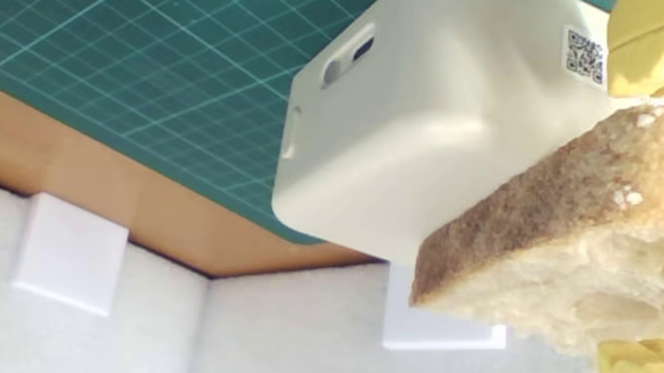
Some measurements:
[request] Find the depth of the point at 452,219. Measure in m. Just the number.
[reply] 0.267
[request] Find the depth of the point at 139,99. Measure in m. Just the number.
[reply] 0.336
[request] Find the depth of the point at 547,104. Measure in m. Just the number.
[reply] 0.229
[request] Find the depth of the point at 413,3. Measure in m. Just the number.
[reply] 0.235
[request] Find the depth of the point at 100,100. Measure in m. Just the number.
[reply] 0.343
